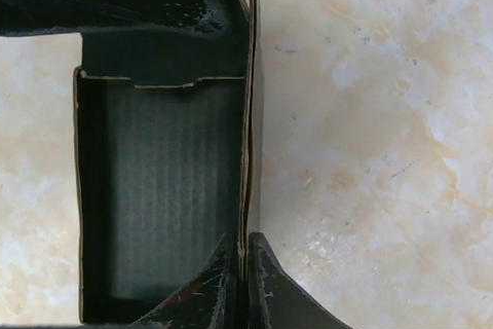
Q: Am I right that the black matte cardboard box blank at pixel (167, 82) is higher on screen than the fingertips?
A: Yes.
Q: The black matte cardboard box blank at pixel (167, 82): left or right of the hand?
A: Easy: left.
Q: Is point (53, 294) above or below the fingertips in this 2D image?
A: In the 2D image, point (53, 294) is below the fingertips.
